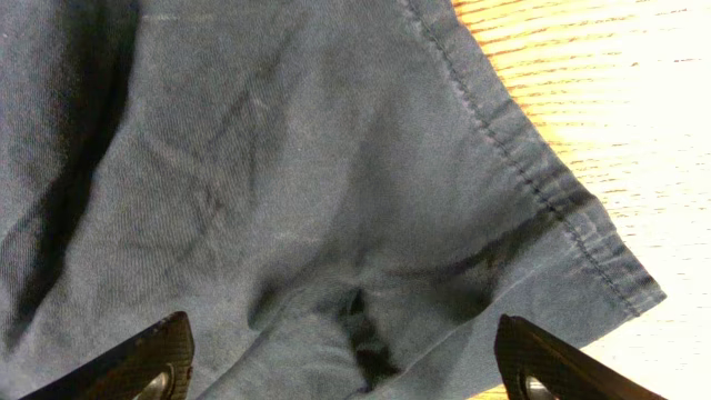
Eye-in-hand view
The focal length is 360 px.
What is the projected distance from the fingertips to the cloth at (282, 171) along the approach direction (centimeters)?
around 2.9cm
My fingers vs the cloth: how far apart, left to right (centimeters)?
2.1cm left
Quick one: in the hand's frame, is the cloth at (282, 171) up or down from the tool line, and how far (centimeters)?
3.4cm up
